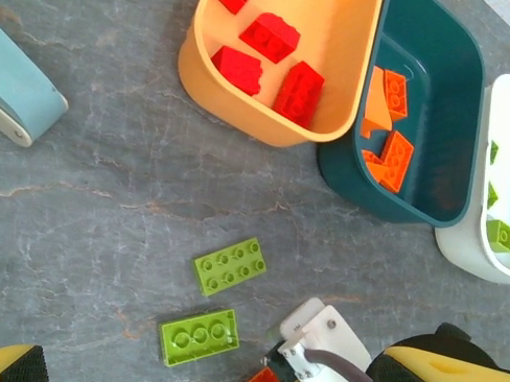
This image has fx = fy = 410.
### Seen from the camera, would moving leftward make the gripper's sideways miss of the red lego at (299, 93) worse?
Yes

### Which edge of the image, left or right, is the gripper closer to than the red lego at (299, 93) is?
Left

